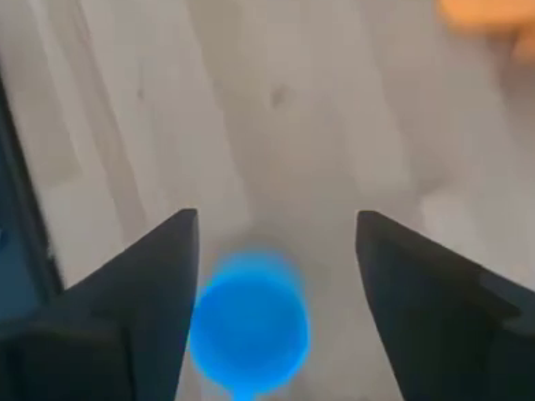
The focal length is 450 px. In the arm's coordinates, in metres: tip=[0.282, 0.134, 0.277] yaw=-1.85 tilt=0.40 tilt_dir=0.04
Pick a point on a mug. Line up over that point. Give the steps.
Mug: pixel (248, 323)
Spot straight below the gripper: (300, 188)
Offset right in the image ≈ -0.038 m
Offset up in the image ≈ -0.097 m
Image right, in the arm's axes = (cos(yaw), sin(yaw)) = (cos(-1.85), sin(-1.85)) = (-0.276, -0.961)
Image up, in the arm's axes = (-sin(yaw), cos(yaw)) = (0.961, -0.276)
Move = offset right · image right + offset up · image up = -0.038 · (-0.276, -0.961) + (-0.097) · (0.961, -0.276) = (-0.083, 0.063) m
Target = tip + move = (0.282, 0.134) + (-0.083, 0.063) = (0.199, 0.197) m
Distance to move = √((-0.083)² + 0.063²) = 0.104 m
Lined up before the move (within 0.02 m)? 0.104 ≥ 0.02, so no
